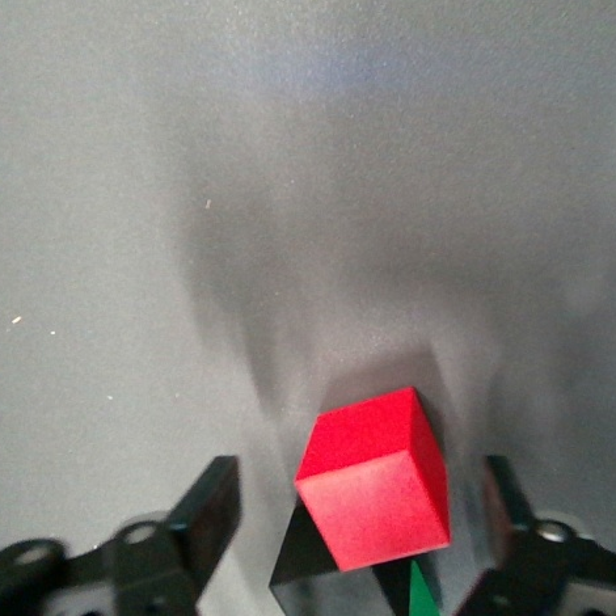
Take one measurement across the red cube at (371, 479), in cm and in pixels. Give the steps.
True size ≈ 4.7 cm
Opposite edges: (349, 406), (395, 558)
Size in the image = √((395 - 349)² + (558 - 406)²) = 159 px
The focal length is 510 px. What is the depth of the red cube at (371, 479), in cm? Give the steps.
Distance from the camera = focal length × true size / size in the image = 510 × 4.7 / 159 = 15.1 cm
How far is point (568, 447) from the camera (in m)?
0.172
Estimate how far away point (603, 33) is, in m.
0.132
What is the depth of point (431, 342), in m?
0.162
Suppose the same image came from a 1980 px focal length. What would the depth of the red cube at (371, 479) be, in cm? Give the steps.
Distance from the camera = focal length × true size / size in the image = 1980 × 4.7 / 159 = 58.5 cm
